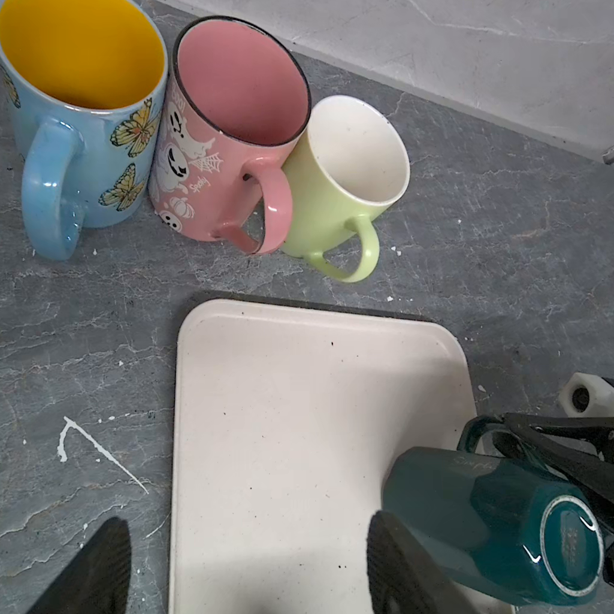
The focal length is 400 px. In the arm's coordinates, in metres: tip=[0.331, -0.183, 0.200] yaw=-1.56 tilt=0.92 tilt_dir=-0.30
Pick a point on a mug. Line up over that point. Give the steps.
Mug: pixel (484, 519)
Spot straight below the gripper: (144, 512)
Offset right in the picture ≈ 0.188 m
Offset up in the picture ≈ -0.005 m
Picture right, in the arm's axes = (cos(yaw), sin(yaw)) = (cos(-1.56), sin(-1.56)) = (0.011, -1.000)
Picture up, in the arm's axes = (-sin(yaw), cos(yaw)) = (1.000, 0.011)
Move = offset right · picture right + offset up · picture up = 0.188 · (0.011, -1.000) + (-0.005) · (1.000, 0.011) = (-0.003, -0.188) m
Goal = tip + move = (0.331, -0.183) + (-0.003, -0.188) = (0.328, -0.371) m
Distance to move = √((-0.003)² + (-0.188)²) = 0.188 m
Lined up already (within 0.02 m)? 0.188 ≥ 0.02, so no
